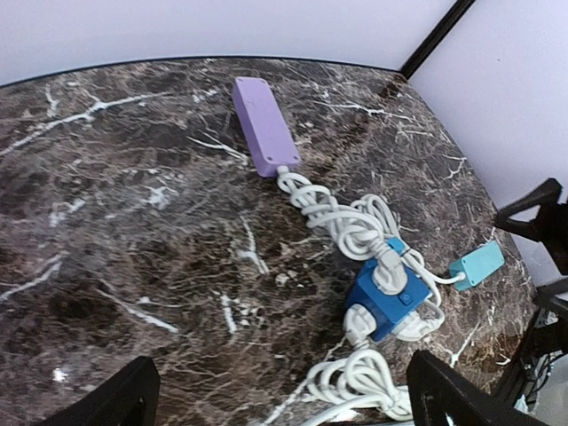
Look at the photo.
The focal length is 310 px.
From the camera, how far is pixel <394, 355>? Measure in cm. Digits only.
32.5
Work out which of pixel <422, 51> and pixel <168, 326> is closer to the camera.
pixel <168, 326>
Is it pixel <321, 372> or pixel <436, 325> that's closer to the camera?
pixel <321, 372>
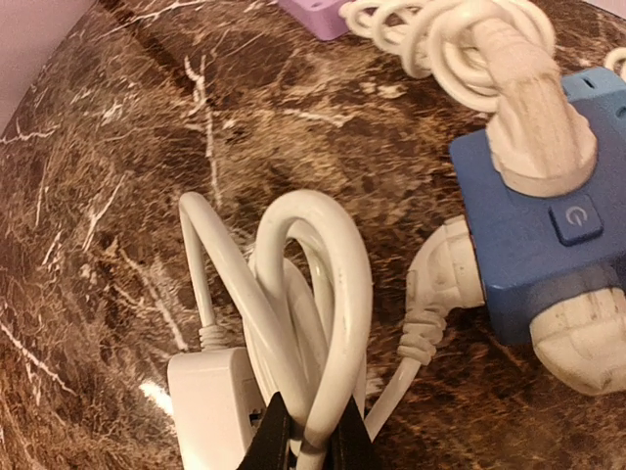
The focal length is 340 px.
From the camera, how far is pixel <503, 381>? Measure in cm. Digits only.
12.5
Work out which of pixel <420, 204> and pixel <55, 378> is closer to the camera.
pixel <420, 204>
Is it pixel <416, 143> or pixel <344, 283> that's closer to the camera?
pixel <344, 283>
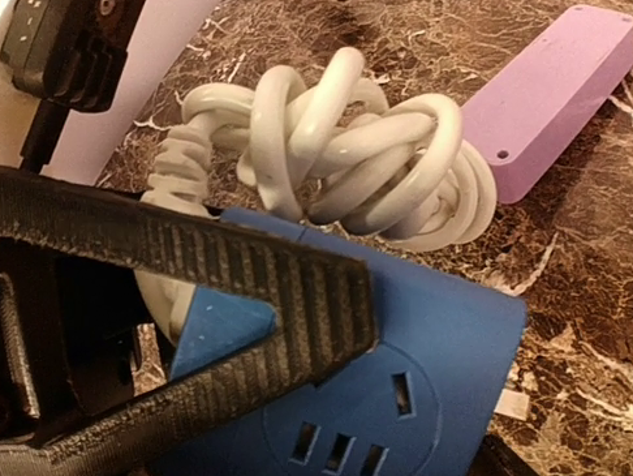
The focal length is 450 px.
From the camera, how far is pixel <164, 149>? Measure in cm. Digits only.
10.8
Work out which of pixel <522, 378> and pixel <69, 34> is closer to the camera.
pixel <69, 34>
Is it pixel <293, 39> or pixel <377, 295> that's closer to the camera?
pixel <377, 295>
